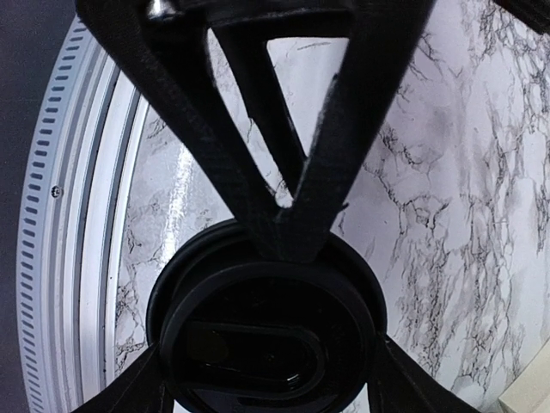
is the lid at (266,344) further away than 20cm from cam
a. Yes
b. No
-> b
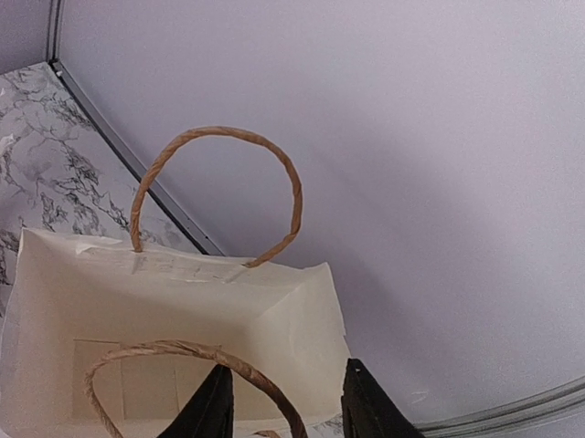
is the spot at (471,346) further away than 20cm from cam
a. No
b. Yes
-> b
